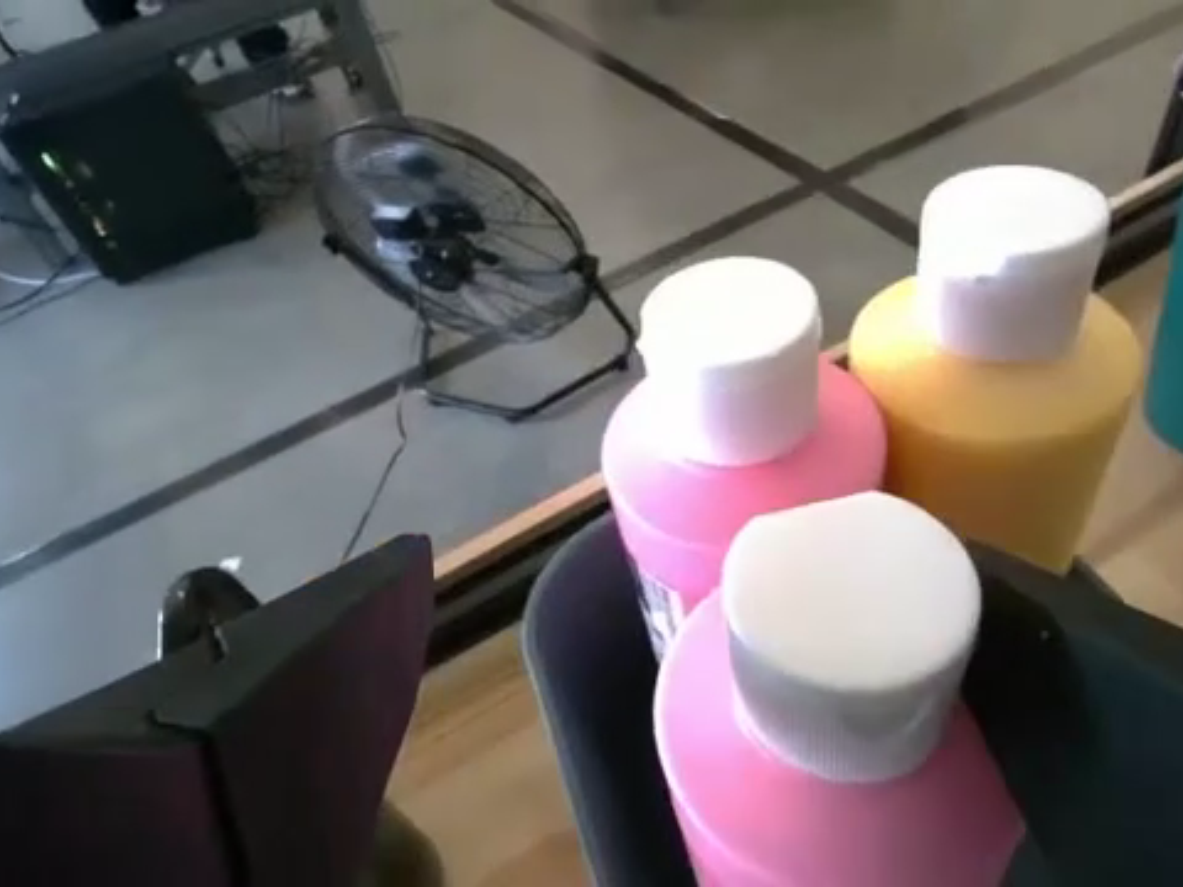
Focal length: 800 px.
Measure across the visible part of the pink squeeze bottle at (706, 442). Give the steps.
Real size ≈ 4.5 cm
Edge pixels: (609, 494), (843, 372)
Size in pixels = √((843 − 609)² + (494 − 372)²) = 264 px
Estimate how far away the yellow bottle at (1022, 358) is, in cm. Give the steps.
Real size ≈ 4.7 cm
Edge pixels: (871, 301), (1129, 399)
Size in pixels = √((1129 − 871)² + (399 − 301)²) = 276 px
Distance from the camera = focal length × real size / size in pixels = 800 × 4.7 / 276 = 13.6 cm
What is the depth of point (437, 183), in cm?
136.4
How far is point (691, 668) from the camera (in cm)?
10.6
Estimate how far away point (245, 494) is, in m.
1.626
